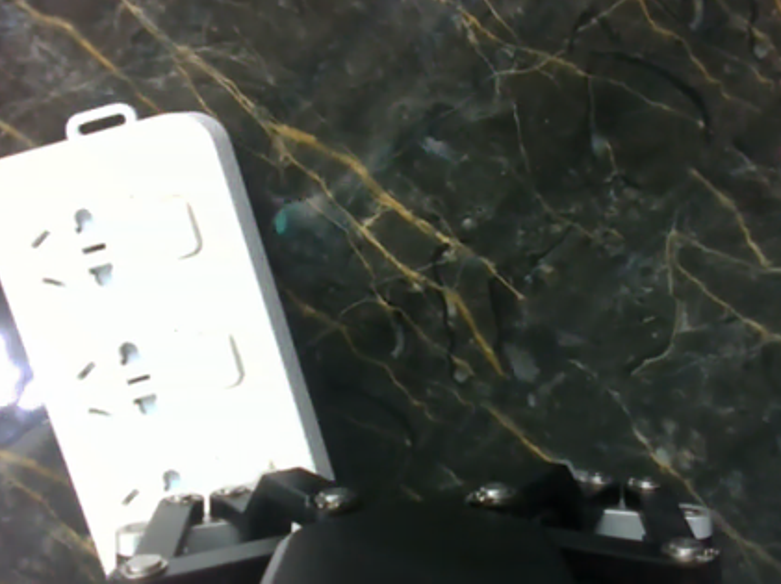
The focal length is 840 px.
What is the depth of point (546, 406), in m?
0.291
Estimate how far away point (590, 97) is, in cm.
27.8
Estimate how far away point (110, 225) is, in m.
0.249
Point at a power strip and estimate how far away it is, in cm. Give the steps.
Position in the image: (121, 234)
Edge pixels: (30, 365), (271, 279)
Apparent size = √((271 − 30)² + (365 − 279)²) = 256 px
True size ≈ 7.6 cm
Depth = focal length × true size ÷ apparent size = 840 × 7.6 ÷ 256 = 24.9 cm
